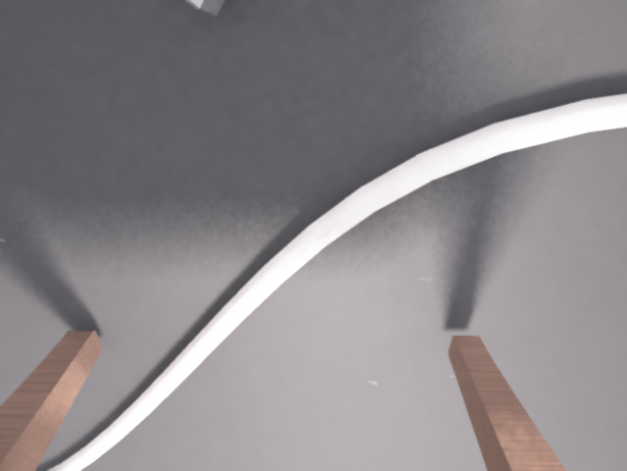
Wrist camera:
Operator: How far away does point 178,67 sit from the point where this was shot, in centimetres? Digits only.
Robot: 6.8
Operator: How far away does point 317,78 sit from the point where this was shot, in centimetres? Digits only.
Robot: 6.9
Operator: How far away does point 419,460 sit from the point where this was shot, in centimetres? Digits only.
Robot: 15.0
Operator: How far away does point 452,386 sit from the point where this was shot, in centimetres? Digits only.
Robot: 12.2
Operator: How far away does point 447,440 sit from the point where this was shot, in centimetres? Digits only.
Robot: 14.1
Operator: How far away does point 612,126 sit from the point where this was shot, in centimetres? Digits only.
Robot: 7.0
